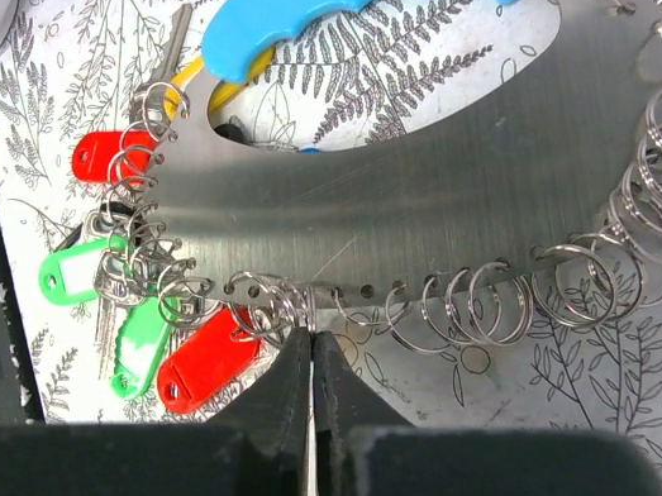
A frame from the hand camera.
Query: The light-blue strap at <270, 10> is the target. Which way does the green key at <143, 335> have to move in the image to reach it, right or left? Answer in JSON.
Result: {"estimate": "right"}
Query: Hey, the place where the light-blue strap at <270, 10> is: how would the red key at <212, 358> have to move to get there, in the camera's left/right, up/down and forward/back? Answer in mm. Count right and down and forward as positive. Answer in JSON.
Result: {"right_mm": 21, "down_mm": -119, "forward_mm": -5}
Query: Is the red key at <212, 358> narrow enough for a 40 mm grip? Answer in JSON.
Result: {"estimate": true}
Query: in the photo, does the light-blue strap at <270, 10> have to go down or up to get to the green key at <143, 335>? Answer in JSON.
Result: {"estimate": "down"}
